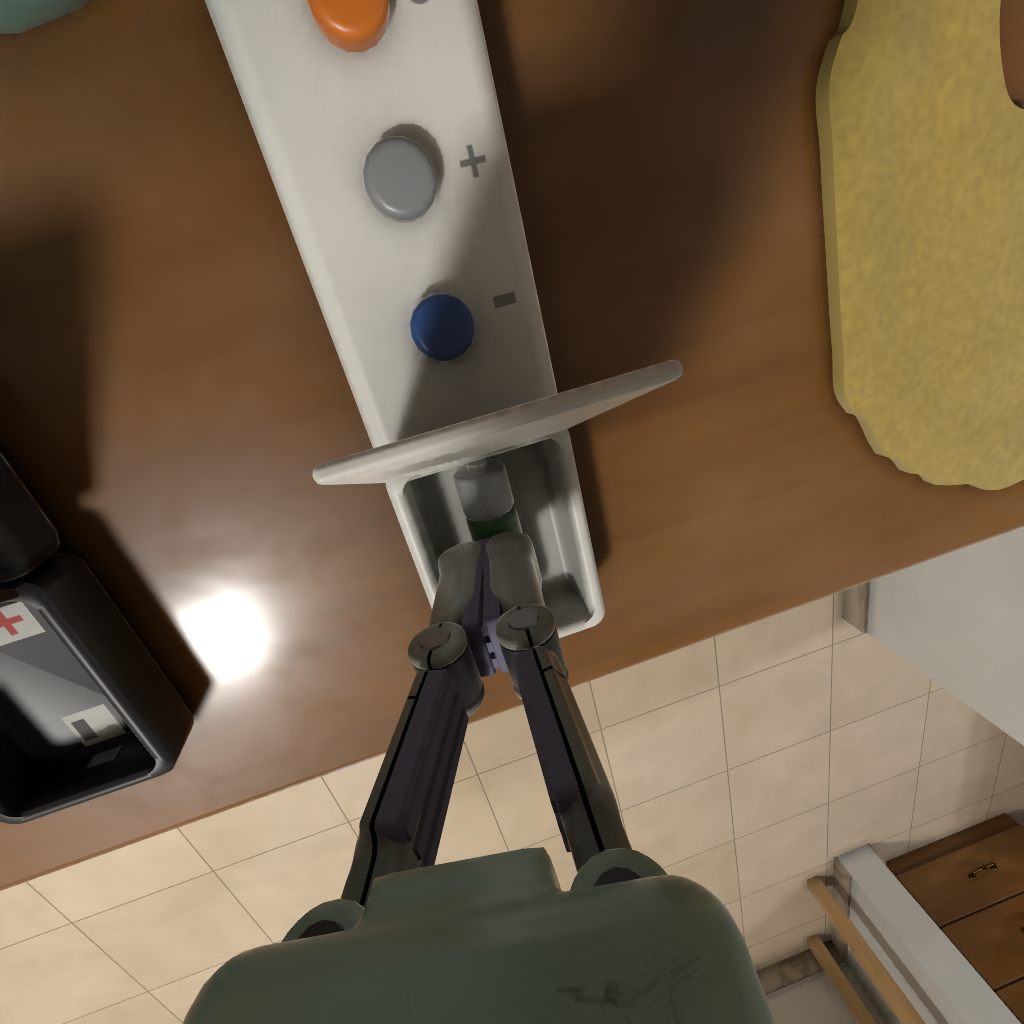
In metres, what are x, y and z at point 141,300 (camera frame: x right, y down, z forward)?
(-0.084, -0.048, 0.119)

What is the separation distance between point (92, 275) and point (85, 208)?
0.01 meters

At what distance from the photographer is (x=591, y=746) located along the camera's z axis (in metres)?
0.08

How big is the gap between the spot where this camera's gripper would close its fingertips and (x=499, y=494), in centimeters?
2.6

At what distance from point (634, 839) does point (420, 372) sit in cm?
177.2

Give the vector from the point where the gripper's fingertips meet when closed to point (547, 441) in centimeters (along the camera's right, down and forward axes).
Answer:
(1.5, -3.9, 1.3)

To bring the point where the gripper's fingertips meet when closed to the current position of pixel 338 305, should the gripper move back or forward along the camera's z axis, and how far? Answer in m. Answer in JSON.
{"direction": "back", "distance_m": 0.017}

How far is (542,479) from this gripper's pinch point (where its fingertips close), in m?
0.04

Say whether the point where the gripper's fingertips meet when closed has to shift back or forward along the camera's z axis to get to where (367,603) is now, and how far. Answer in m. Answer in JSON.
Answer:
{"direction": "forward", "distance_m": 0.032}

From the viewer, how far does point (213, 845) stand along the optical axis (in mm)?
1215

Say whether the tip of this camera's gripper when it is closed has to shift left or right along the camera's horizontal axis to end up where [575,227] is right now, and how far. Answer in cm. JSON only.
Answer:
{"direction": "right", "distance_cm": 2.1}

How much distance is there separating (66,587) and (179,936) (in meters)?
1.73

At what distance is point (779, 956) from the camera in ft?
6.56

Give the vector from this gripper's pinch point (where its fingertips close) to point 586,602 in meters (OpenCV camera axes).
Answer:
(0.028, 0.007, 0.030)

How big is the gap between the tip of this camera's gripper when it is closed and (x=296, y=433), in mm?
66

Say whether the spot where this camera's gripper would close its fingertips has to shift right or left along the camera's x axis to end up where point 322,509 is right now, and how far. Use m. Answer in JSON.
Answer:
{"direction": "left", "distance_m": 0.048}

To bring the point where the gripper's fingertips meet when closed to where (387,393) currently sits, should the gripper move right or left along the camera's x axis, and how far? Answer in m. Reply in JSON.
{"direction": "left", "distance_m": 0.023}

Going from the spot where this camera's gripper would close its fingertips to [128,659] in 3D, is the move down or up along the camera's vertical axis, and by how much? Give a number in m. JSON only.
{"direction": "down", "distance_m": 0.019}

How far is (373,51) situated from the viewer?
3.76 inches

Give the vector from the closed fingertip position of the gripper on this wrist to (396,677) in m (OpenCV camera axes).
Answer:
(-0.033, 0.034, 0.045)
